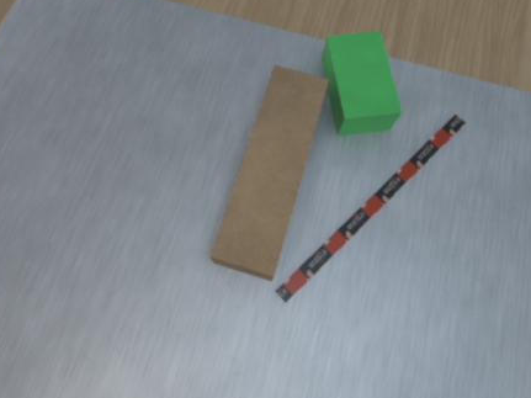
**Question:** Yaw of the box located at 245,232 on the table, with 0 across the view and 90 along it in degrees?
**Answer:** 74 degrees.

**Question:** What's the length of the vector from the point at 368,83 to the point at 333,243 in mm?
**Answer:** 164mm.

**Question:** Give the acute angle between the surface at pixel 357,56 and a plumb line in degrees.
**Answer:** 90 degrees.

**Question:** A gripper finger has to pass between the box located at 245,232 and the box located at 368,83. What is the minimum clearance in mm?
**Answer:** 7mm.

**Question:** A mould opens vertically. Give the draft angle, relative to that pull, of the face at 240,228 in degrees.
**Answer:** 90 degrees.

